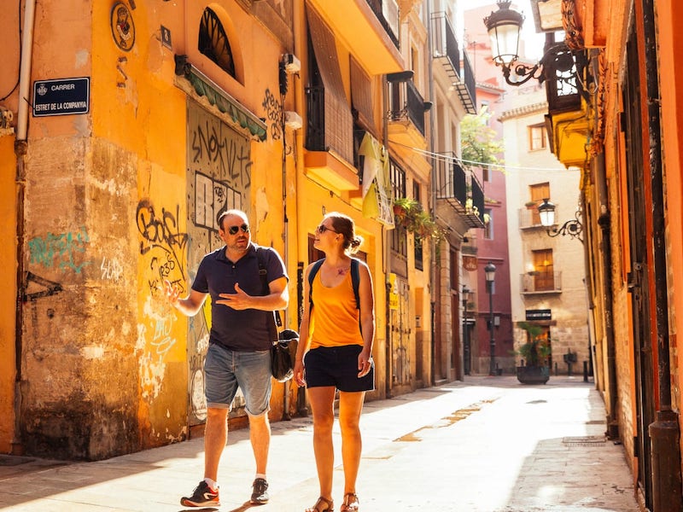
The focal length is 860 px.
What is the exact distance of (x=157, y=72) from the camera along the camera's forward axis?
839cm

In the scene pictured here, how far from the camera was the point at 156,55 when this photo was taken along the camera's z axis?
838 cm

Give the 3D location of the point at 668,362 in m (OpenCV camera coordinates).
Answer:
(1.33, 0.43, 3.48)

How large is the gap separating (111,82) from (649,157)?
516 centimetres

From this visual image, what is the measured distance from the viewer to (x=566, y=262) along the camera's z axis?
1591 inches

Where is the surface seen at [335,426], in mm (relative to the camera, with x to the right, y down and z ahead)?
(-69, 2110, 10641)

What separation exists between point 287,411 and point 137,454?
424 cm

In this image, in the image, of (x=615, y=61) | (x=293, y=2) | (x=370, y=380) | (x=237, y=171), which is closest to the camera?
(x=370, y=380)

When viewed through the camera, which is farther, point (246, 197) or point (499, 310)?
point (499, 310)

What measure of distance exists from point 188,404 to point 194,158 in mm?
2617

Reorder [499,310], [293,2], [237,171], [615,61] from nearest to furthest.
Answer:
1. [615,61]
2. [237,171]
3. [293,2]
4. [499,310]

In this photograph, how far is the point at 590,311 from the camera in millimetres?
19547

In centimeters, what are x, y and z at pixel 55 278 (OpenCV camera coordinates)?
(-239, 19, 718)

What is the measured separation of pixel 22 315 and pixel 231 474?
90.6 inches

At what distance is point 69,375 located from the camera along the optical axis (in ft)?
23.0

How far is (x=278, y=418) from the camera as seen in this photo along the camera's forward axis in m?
11.4

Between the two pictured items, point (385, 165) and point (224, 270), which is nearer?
point (224, 270)

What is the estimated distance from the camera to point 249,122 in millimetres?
10539

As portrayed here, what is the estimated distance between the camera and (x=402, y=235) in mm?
19875

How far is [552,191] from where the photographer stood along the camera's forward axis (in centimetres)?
4100

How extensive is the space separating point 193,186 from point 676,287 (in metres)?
6.74

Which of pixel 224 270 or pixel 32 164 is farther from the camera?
pixel 32 164

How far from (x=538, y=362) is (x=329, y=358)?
2290cm
